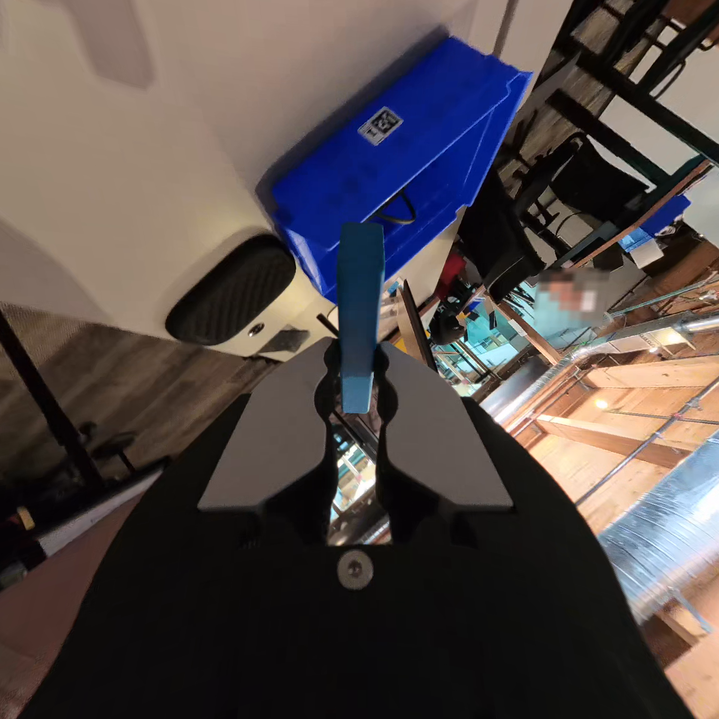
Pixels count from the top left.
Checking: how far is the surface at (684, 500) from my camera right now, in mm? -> 1811 millimetres
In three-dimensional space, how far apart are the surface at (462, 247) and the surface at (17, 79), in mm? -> 4542 millimetres
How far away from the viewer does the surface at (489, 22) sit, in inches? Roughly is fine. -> 14 inches
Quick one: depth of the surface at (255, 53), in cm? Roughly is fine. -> 22 centimetres
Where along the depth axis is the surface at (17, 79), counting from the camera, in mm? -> 153 millimetres
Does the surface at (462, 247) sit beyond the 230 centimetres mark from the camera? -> Yes
